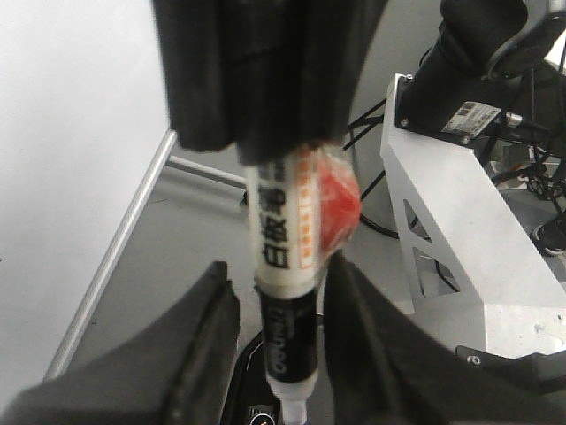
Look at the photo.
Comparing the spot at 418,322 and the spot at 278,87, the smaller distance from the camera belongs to the spot at 278,87.
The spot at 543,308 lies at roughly 50.5 centimetres from the camera.
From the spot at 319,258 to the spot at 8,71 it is 32.1 centimetres.
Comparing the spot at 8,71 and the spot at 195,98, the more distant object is the spot at 8,71.
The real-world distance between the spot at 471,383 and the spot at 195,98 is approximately 6.4 centimetres.
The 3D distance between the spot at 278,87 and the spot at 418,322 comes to 56.8 centimetres.
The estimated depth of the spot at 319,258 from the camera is 11.2 centimetres.
